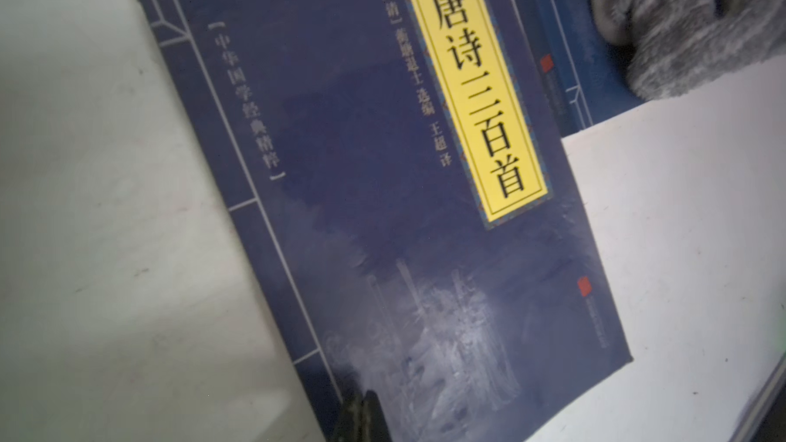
If you compare the yellow label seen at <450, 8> and the book seen at <363, 97>, the one nearest the gripper jaws is the book.
Depth-wise, along the approach, the grey fluffy cloth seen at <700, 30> lies in front of the fingers by 89 millimeters.
For the TCP to aim directly at the grey fluffy cloth, the required in-plane correction is 146 millimeters to the right and 107 millimeters up.
